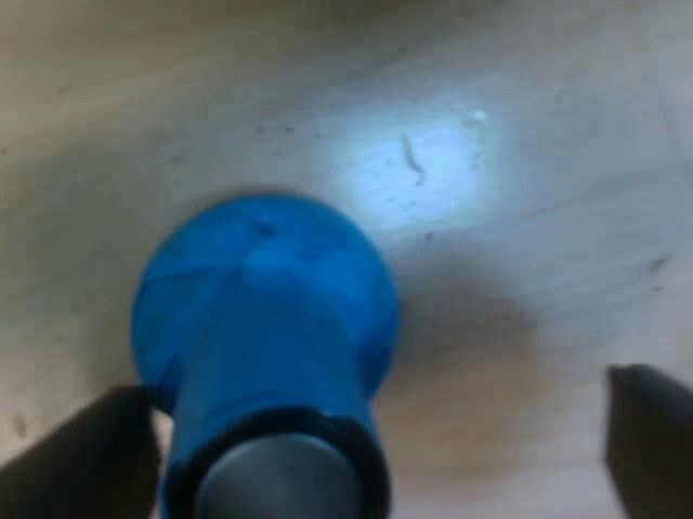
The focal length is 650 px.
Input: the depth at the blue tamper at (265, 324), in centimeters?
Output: 9.2 cm.
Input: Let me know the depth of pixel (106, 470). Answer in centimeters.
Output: 9.7 cm.
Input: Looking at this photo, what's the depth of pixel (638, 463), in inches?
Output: 4.0 in.
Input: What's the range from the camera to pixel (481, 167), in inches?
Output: 5.2 in.
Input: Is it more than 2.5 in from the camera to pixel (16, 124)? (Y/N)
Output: Y.
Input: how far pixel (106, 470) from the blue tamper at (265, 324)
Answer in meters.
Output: 0.033 m.
